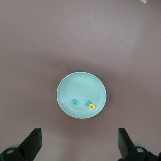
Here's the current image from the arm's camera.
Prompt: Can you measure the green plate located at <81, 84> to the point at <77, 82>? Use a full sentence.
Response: The Euclidean distance from the green plate located at <81, 84> to the point at <77, 82> measures 0.6 inches.

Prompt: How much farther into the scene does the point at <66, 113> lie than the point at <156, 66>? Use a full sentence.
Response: Depth-wise, the point at <66, 113> exceeds the point at <156, 66> by 3.7 inches.

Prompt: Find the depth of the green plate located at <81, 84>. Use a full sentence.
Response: The range from the camera to the green plate located at <81, 84> is 20.8 inches.

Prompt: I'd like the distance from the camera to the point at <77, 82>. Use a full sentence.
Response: The image puts the point at <77, 82> at a depth of 20.7 inches.

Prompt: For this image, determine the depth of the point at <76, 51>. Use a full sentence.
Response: Measured from the camera, the point at <76, 51> is 19.6 inches away.

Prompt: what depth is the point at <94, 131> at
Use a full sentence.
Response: The depth of the point at <94, 131> is 22.9 inches.

